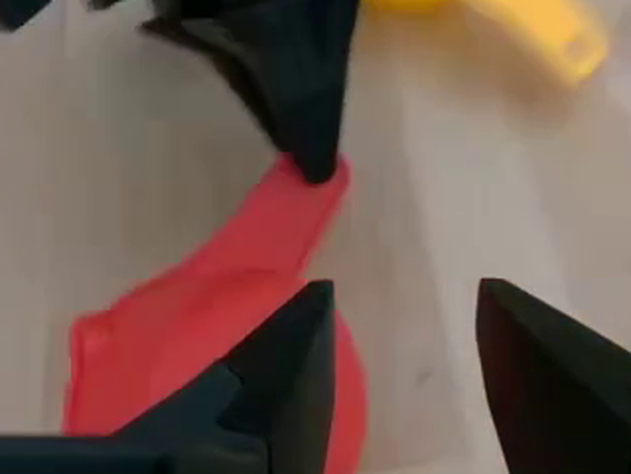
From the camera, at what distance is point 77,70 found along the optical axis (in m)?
0.271

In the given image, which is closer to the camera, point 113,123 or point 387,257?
point 387,257

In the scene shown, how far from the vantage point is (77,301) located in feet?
0.760

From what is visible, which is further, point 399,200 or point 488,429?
point 399,200

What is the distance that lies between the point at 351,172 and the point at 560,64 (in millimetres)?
95

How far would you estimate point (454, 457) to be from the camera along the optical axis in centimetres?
21.2

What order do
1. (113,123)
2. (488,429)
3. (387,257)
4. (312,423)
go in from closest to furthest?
(312,423) < (488,429) < (387,257) < (113,123)

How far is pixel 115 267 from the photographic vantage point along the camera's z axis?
9.32 inches

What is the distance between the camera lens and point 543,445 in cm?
7.9

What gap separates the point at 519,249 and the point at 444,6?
0.396ft

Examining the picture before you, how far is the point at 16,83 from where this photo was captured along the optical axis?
268 mm

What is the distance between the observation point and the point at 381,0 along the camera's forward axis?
0.912ft

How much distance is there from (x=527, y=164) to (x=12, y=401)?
207 millimetres

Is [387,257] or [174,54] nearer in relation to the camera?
[387,257]

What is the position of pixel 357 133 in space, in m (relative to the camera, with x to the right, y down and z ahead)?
(0.018, -0.042, 0.259)

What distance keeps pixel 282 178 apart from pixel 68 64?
0.387 feet

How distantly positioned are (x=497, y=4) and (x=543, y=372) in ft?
0.681

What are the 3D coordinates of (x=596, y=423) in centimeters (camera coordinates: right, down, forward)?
(2.9, 1.9, 6.5)

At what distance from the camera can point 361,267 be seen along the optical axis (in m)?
0.237

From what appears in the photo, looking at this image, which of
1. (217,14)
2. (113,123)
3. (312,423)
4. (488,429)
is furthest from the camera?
(113,123)

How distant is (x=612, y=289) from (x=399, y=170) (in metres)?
0.091

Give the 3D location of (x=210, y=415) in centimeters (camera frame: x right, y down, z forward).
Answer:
(-1.0, 1.7, 6.3)

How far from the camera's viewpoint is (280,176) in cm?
22.5
